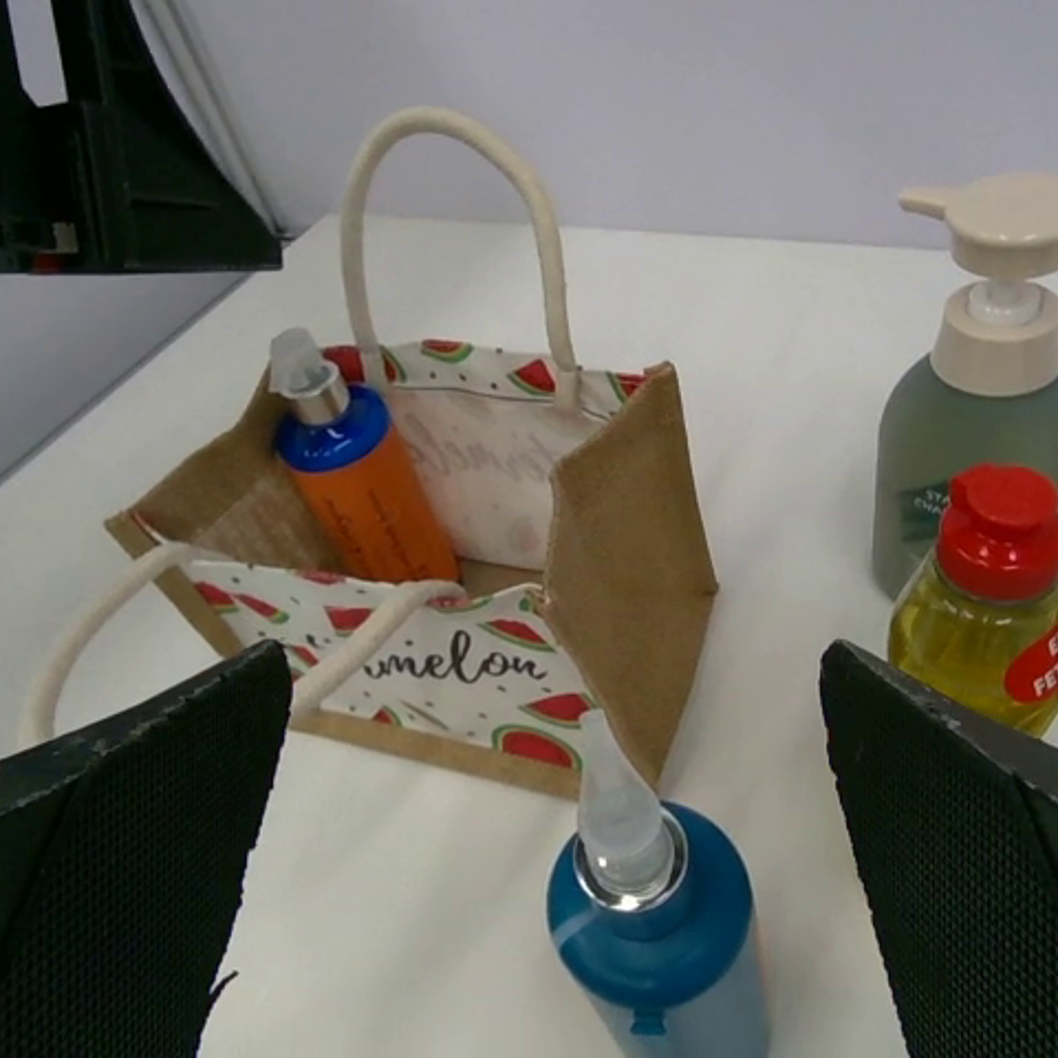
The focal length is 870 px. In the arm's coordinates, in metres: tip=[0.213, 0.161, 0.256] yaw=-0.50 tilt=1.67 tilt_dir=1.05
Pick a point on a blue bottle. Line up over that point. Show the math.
Blue bottle: pixel (651, 926)
Where the gripper would land: (616, 839)
Offset right in the picture ≈ 0.003 m
Offset up in the picture ≈ -0.008 m
Picture right, in the arm's axes = (cos(yaw), sin(yaw)) = (cos(-0.50), sin(-0.50)) = (0.878, -0.479)
Picture up, in the arm's axes = (-sin(yaw), cos(yaw)) = (0.479, 0.878)
Move = offset right × picture right + offset up × picture up = 0.003 × (0.878, -0.479) + (-0.008) × (0.479, 0.878) = (-0.001, -0.008) m
Target = tip + move = (0.213, 0.161) + (-0.001, -0.008) = (0.212, 0.153) m
Distance to move = √((-0.001)² + (-0.008)²) = 0.008 m
Lined up before the move (within 0.02 m)? 0.008 < 0.02, so yes
